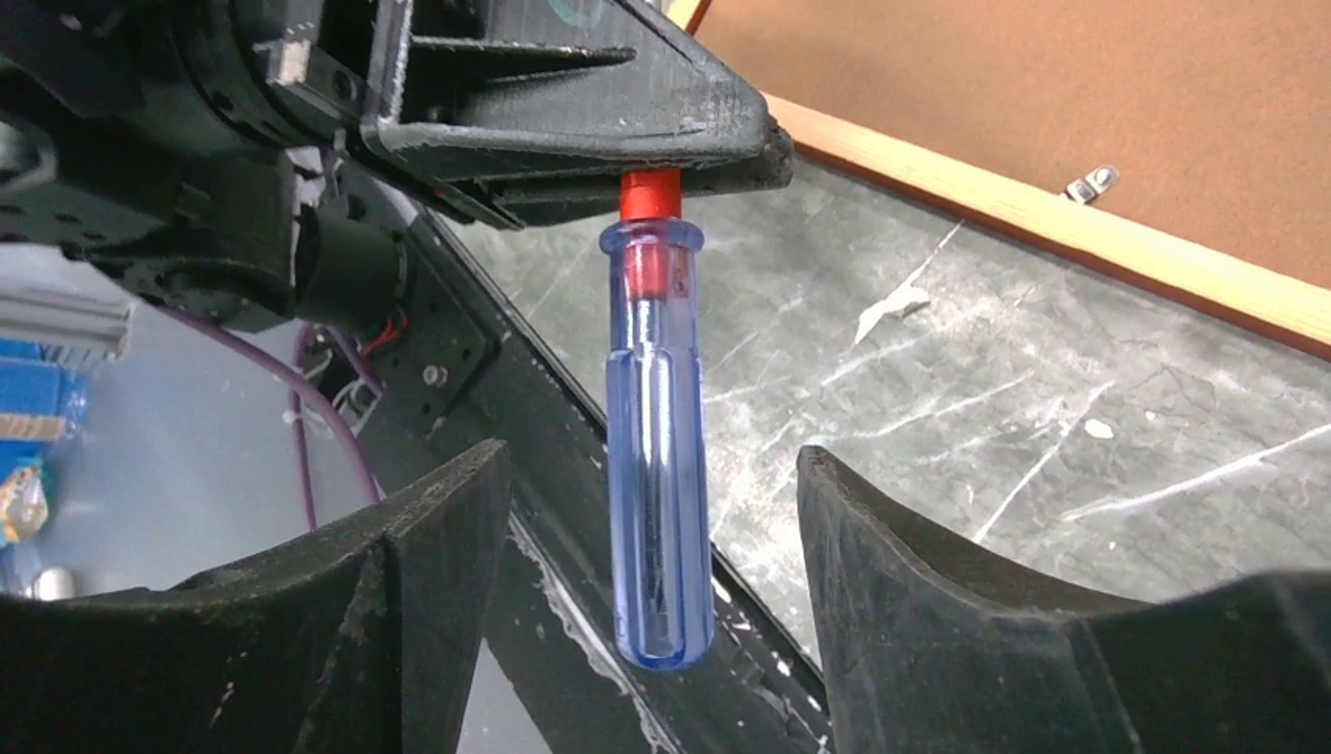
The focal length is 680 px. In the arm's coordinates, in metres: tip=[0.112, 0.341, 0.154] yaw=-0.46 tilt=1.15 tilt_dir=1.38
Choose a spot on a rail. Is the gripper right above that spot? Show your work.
Rail: pixel (1069, 228)
Going straight down, the gripper lands at: (651, 459)
Offset right in the picture ≈ 0.085 m
Offset up in the picture ≈ 0.080 m
Picture right, in the arm's axes = (cos(yaw), sin(yaw)) = (cos(-0.46), sin(-0.46)) = (0.896, -0.444)
Picture up, in the arm's axes = (-sin(yaw), cos(yaw)) = (0.444, 0.896)
Move = offset right · picture right + offset up · picture up = 0.085 · (0.896, -0.444) + 0.080 · (0.444, 0.896) = (0.112, 0.034) m
Goal = tip + move = (0.112, 0.341) + (0.112, 0.034) = (0.224, 0.375) m
Length of the move = √(0.112² + 0.034²) = 0.117 m
Lined up (within 0.02 m)? 0.117 ≥ 0.02, so no
